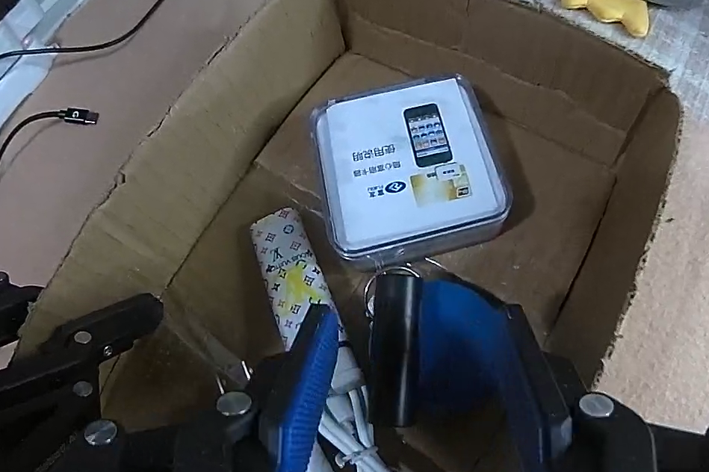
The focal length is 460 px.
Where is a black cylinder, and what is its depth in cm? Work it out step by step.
Location: (397, 292)
Opposite edges: (369, 348), (418, 350)
Span in pixels = √((418 − 369)² + (350 − 348)²) = 49 px
Actual span ≈ 1.6 cm
Depth = focal length × actual span / span in pixels = 460 × 1.6 / 49 = 15.0 cm
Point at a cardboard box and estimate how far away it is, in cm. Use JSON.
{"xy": [583, 123], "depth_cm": 19.3}
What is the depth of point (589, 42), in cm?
16.0
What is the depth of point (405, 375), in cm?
14.7
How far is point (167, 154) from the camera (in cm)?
16.7
